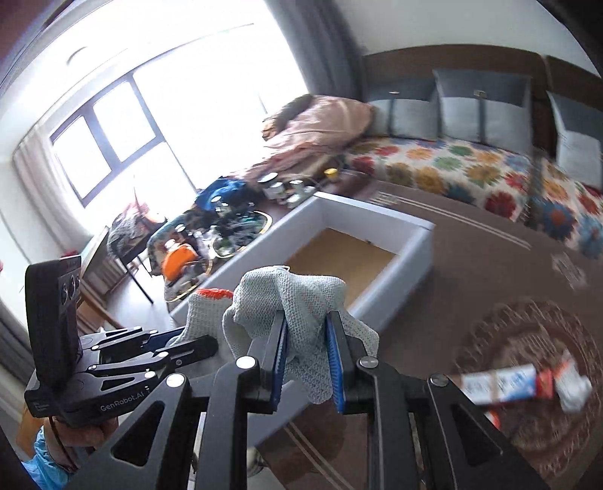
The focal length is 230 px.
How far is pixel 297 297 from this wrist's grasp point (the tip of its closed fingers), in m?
0.018

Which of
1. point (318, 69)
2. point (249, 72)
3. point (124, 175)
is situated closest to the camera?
point (318, 69)

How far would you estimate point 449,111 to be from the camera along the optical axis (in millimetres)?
880

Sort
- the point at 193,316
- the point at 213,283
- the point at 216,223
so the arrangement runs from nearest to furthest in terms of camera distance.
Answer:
the point at 193,316 < the point at 213,283 < the point at 216,223

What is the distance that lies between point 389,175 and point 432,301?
2.553 feet

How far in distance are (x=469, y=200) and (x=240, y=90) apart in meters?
3.097

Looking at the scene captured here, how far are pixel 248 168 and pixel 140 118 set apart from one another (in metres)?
2.217

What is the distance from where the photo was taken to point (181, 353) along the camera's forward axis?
0.481ft

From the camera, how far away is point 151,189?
2335mm

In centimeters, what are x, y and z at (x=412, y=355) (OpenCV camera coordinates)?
(16.9, 15.3, 31.6)

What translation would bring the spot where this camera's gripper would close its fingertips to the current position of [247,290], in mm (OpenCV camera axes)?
(-35, -18, 5)

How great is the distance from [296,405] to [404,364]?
0.176 metres

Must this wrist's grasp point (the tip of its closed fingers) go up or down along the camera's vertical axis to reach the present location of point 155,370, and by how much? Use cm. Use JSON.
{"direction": "down", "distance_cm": 3.7}

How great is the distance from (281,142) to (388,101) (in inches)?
27.91

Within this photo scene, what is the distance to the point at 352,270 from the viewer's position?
48.7cm

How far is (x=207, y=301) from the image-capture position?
0.566ft

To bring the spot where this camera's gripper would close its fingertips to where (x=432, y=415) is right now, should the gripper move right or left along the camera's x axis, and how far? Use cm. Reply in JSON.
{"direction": "right", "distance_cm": 3.7}

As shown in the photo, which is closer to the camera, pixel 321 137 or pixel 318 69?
pixel 321 137

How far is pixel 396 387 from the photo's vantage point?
0.060 m

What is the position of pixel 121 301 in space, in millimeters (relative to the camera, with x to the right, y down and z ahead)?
(-1992, 467, 1896)

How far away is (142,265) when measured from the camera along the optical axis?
2242 millimetres

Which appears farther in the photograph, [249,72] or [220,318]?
[249,72]

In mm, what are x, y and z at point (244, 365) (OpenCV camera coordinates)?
(-21, 37, 73)

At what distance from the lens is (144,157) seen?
2.121 meters

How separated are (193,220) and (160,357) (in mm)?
1234

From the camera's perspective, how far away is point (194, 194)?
275.6 centimetres

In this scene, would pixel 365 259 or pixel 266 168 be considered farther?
pixel 266 168
